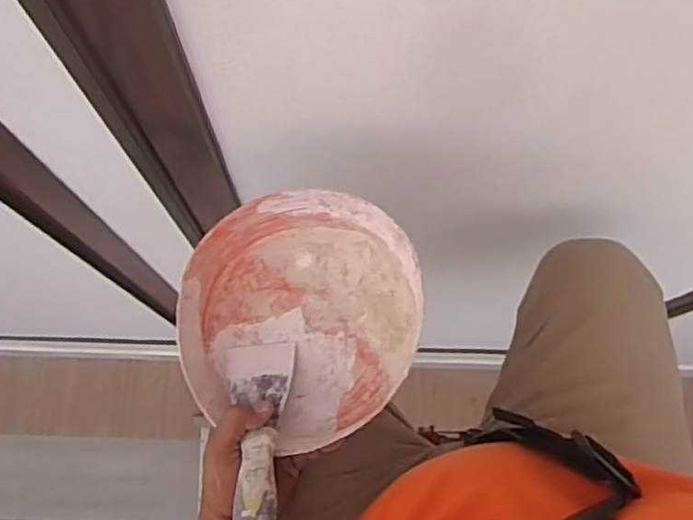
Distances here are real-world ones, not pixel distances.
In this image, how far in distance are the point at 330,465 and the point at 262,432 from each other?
94 millimetres

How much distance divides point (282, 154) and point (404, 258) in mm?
220

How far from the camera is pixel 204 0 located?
18.59 inches

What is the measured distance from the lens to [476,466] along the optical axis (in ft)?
1.500

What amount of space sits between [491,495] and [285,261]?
28.9 centimetres

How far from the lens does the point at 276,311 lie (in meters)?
0.613

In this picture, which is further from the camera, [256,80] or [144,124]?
[144,124]

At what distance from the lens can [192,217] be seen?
898mm

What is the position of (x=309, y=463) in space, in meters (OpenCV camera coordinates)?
(-0.033, 0.180, 0.594)

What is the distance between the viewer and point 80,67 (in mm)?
559

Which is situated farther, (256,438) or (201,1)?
(256,438)

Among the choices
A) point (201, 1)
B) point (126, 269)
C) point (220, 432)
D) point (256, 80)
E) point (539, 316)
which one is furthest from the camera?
point (126, 269)

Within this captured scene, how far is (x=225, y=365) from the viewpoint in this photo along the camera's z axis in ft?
1.939

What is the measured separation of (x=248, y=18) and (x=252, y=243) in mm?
201

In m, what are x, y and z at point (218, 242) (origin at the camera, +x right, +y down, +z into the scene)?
(-0.109, -0.014, 0.585)

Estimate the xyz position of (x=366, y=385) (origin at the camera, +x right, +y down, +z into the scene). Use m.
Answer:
(0.018, 0.109, 0.588)

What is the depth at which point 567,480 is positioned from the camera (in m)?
0.417

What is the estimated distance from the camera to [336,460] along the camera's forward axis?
601 mm

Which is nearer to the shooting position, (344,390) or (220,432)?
(220,432)

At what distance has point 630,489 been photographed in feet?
1.264

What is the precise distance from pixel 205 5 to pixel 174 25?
31 millimetres

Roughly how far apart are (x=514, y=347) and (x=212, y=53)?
44.4cm

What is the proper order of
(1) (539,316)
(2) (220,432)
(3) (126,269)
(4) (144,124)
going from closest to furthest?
1. (2) (220,432)
2. (4) (144,124)
3. (1) (539,316)
4. (3) (126,269)
